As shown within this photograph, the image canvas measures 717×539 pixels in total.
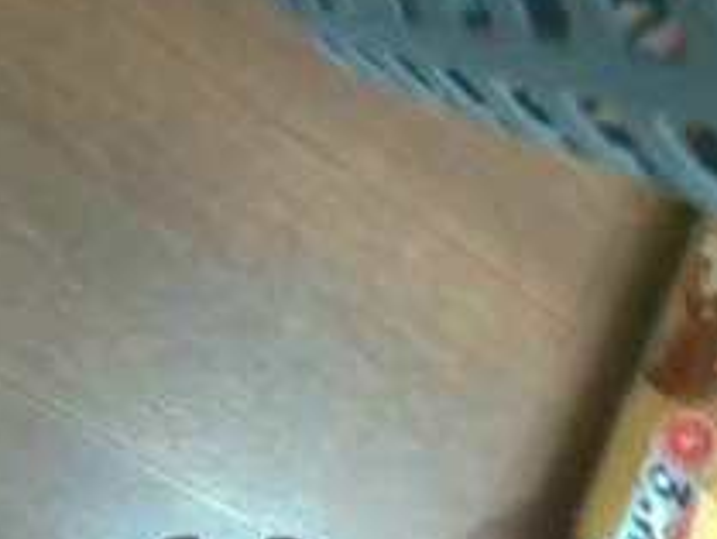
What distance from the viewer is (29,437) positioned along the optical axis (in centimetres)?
31.1

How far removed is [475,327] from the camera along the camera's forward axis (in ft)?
1.22

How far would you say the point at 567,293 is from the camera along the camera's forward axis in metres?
0.39

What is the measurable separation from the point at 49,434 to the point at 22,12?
0.12 metres

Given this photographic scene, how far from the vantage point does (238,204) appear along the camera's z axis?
32.6 cm

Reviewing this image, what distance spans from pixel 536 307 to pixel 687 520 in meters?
0.08

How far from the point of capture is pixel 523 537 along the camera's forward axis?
1.301 feet

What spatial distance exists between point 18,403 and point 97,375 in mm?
23

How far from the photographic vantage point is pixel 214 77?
31.6 cm

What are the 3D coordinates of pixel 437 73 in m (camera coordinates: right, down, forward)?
(0.015, -0.039, 0.224)

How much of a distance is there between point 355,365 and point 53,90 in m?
0.13

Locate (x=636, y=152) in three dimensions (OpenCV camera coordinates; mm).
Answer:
(41, -18, 170)

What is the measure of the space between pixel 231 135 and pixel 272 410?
0.280 feet

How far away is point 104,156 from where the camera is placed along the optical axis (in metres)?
0.30

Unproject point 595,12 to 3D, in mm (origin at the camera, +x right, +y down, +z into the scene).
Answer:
(31, -35, 152)

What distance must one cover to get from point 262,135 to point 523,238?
99 mm

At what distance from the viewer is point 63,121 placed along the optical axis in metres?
0.30

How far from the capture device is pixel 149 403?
0.33m
